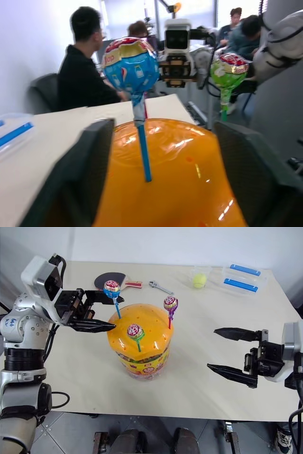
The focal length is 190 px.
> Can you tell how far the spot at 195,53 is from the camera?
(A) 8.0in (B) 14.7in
B
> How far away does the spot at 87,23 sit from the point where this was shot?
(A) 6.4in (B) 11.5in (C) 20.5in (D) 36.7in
D
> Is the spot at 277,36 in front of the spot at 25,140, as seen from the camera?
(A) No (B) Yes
B
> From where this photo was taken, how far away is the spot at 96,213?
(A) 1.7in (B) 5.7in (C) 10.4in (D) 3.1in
D
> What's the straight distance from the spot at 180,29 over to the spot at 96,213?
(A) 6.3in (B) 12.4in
B
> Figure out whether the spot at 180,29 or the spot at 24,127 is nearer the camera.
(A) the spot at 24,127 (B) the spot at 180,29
B
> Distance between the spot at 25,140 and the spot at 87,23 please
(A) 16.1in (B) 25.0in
B
